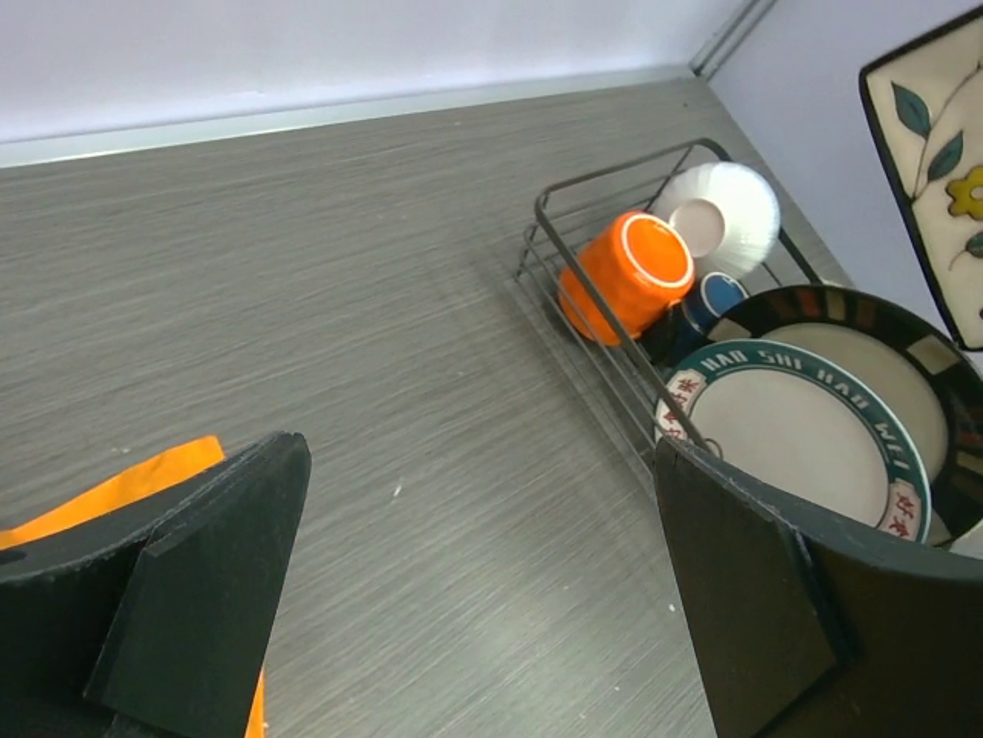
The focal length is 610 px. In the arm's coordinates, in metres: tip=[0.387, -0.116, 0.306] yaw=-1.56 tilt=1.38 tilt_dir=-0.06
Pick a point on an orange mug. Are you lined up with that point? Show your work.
Orange mug: pixel (639, 262)
Spot straight below the gripper: (323, 600)
Error right in the image ~ 0.197 m
Error up in the image ~ 0.242 m
Image right, in the arm's axes = (cos(yaw), sin(yaw)) = (cos(-1.56), sin(-1.56)) = (0.011, -1.000)
Image up, in the arm's axes = (-sin(yaw), cos(yaw)) = (1.000, 0.011)
Move = error right * image right + error up * image up = 0.197 * (0.011, -1.000) + 0.242 * (1.000, 0.011) = (0.244, -0.194) m
Goal = tip + move = (0.387, -0.116) + (0.244, -0.194) = (0.631, -0.310) m
Distance to move = sqrt(0.244**2 + (-0.194)**2) = 0.312 m
Lined up (within 0.02 m)? 0.312 >= 0.02, so no
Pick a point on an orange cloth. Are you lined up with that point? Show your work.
Orange cloth: pixel (178, 462)
Spot straight below the gripper: (323, 600)
Error right in the image ~ -0.101 m
Error up in the image ~ 0.077 m
Image right, in the arm's axes = (cos(yaw), sin(yaw)) = (cos(-1.56), sin(-1.56)) = (0.011, -1.000)
Image up, in the arm's axes = (-sin(yaw), cos(yaw)) = (1.000, 0.011)
Move = error right * image right + error up * image up = -0.101 * (0.011, -1.000) + 0.077 * (1.000, 0.011) = (0.076, 0.102) m
Goal = tip + move = (0.387, -0.116) + (0.076, 0.102) = (0.463, -0.014) m
Distance to move = sqrt(0.076**2 + 0.102**2) = 0.127 m
Lined up (within 0.02 m)? 0.127 >= 0.02, so no
